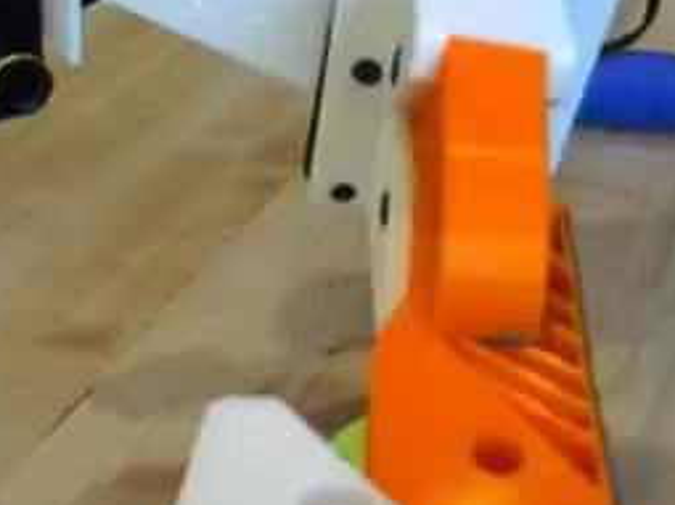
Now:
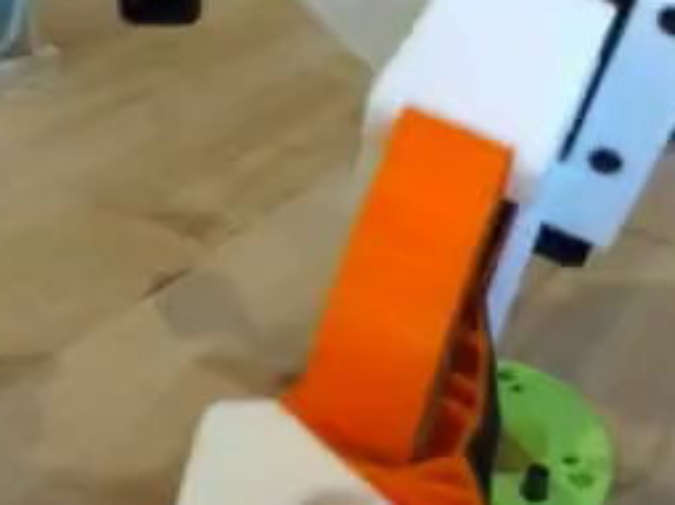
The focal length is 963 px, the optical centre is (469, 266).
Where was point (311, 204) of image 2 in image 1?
[208, 287]
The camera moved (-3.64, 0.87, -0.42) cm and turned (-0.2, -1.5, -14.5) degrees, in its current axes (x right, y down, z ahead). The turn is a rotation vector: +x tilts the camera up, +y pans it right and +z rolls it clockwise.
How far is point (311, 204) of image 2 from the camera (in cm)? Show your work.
In image 1: (208, 287)
Lens distortion: small
Without the rotation = (208, 287) rotated by (0.2, 1.5, 14.5) degrees = (238, 221)
Parallax in x = 238 − 311 = -73 px
Pixels from centre = 238 − 469 = -231 px
Depth = (focal length × move right − pixels from centre × move ahead) ÷ parallax = (963 × (-3.64) − (-231) × (-0.42)) ÷ (-73) = (-3505.32 − 97.02) ÷ (-73) = -3602.34 ÷ (-73) = 49.3 cm
